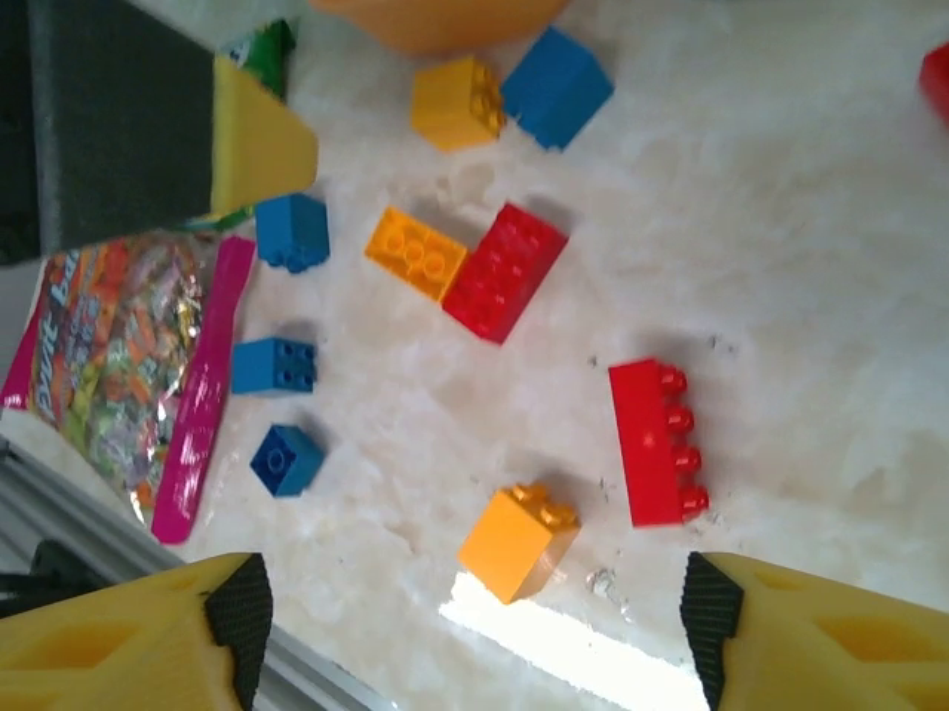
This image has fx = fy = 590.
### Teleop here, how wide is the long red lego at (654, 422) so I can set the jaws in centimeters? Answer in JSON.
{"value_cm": 2.5}

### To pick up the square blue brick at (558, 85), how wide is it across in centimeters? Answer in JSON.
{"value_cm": 4.3}

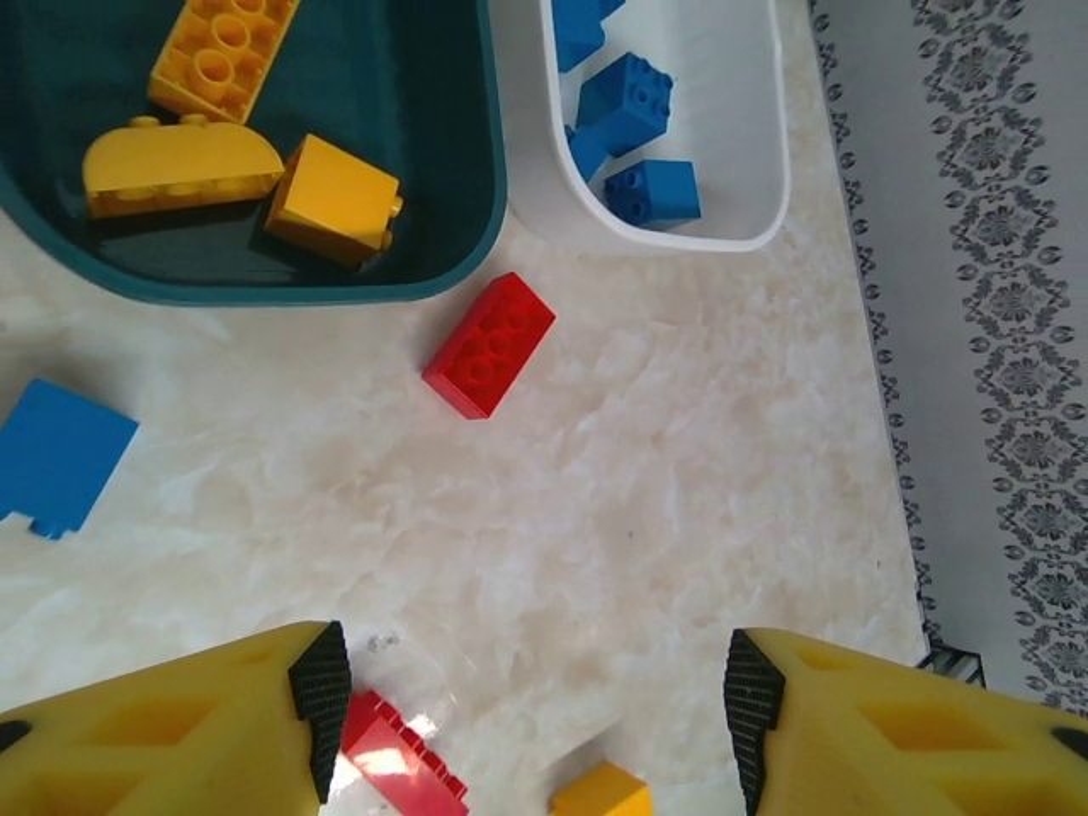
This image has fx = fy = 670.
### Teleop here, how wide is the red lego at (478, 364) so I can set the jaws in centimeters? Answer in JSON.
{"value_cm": 3.4}

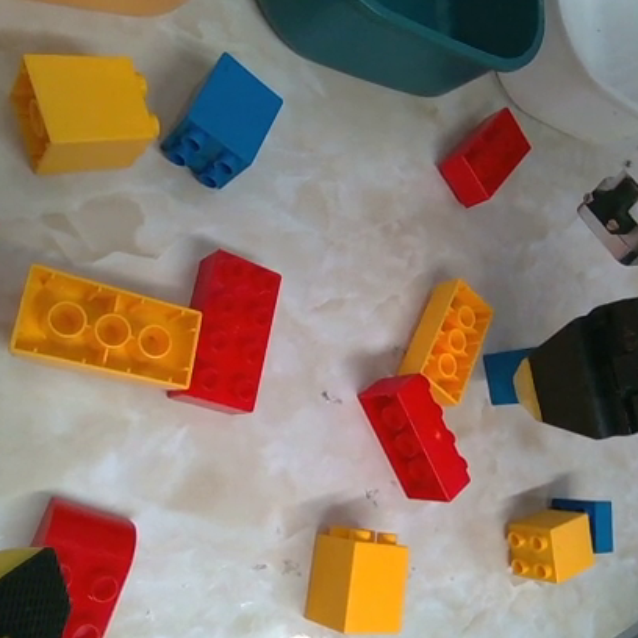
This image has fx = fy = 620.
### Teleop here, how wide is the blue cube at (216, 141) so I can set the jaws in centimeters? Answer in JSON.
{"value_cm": 3.1}

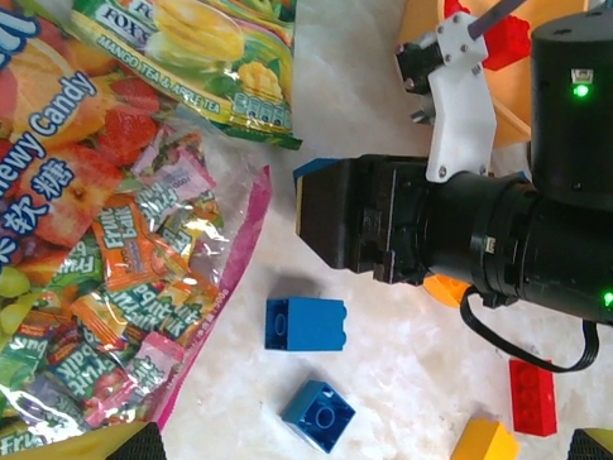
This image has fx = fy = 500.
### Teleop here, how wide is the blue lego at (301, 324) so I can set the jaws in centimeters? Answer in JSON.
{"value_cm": 3.1}

